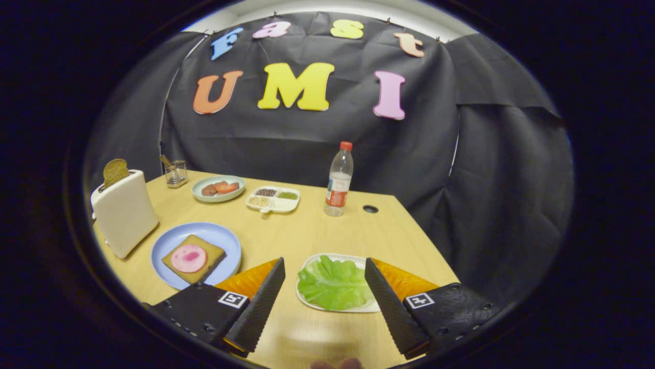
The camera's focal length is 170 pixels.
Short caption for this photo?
Gripper over a table of food

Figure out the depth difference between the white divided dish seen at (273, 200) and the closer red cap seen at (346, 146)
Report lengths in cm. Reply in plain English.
It's 7.5cm farther away.

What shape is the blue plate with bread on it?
Round

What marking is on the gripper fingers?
Black-and-white square markers

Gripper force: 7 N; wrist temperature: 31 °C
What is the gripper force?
The gripper force is 7 N.

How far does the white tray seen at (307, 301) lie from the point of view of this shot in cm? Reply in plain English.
It's about 18.5cm away.

